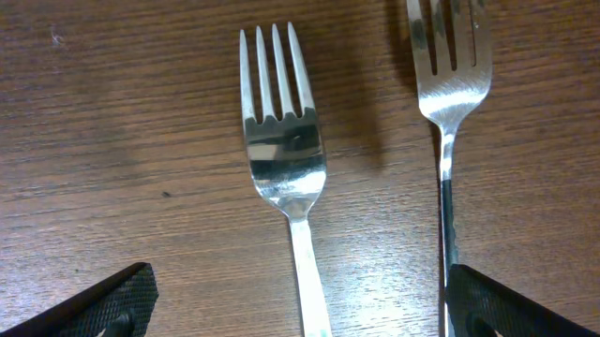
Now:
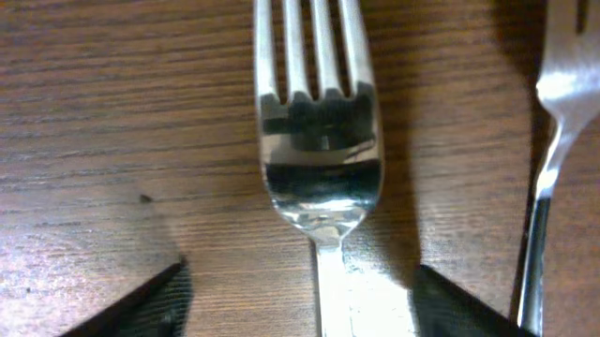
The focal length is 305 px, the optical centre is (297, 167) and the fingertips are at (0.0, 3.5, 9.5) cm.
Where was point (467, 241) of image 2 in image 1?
[399, 215]
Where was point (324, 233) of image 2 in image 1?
[294, 209]
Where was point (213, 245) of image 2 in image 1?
[216, 228]
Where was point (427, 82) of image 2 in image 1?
[356, 105]
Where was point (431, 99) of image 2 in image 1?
[360, 116]
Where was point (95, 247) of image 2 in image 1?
[128, 234]
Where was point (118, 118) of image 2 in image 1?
[149, 138]
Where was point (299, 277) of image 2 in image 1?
[280, 249]
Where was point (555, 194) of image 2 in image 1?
[454, 177]
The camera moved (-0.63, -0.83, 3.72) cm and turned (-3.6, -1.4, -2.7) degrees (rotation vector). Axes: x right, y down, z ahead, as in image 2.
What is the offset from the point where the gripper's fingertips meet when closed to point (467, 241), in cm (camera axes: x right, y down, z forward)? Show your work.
Match in image 1: (399, 215)
Lens distortion: small
Corrected for the turn = (399, 215) rotated by (3.6, 1.4, 2.7) degrees = (405, 201)
Disparity in x = 405 - 467 = -62 px
Pixels from centre = 405 - 297 = 108 px
Depth = (focal length * move right - pixels from centre * move ahead) / disparity = (305 * (-0.63) - 108 * 3.72) / (-62) = (-192.15 - 401.76) / (-62) = -593.91 / (-62) = 9.6 cm
Right of the camera = (x - centre x) * depth / focal length = (467 - 297) * 9.6 / 305 = 5.4 cm
Down from the camera = (y - centre y) * depth / focal length = (241 - 167) * 9.6 / 305 = 2.3 cm
Offset = (right, down, depth) - fingertips = (5.4, 2.3, 9.6) - (0.0, 3.5, 9.5) = (5.4, -1.2, 0.1) cm
Between the fingers? no
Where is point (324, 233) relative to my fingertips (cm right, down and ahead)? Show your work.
Match in image 1: (294, 209)
Lens distortion: small
Corrected for the turn = (294, 209) rotated by (3.6, 1.4, 2.7) degrees = (300, 190)
Disparity in y = 190 - 233 = -43 px
Pixels from centre = 190 - 167 = 23 px
Depth = (focal length * move down - pixels from centre * move ahead) / disparity = (305 * (-0.83) - 23 * 3.72) / (-43) = (-253.15 - 85.56) / (-43) = -338.71 / (-43) = 7.9 cm
Right of the camera = (x - centre x) * depth / focal length = (324 - 297) * 7.9 / 305 = 0.7 cm
Down from the camera = (y - centre y) * depth / focal length = (233 - 167) * 7.9 / 305 = 1.7 cm
Offset = (right, down, depth) - fingertips = (0.7, 1.7, 7.9) - (0.0, 3.5, 9.5) = (0.7, -1.8, -1.6) cm
Between the fingers? no
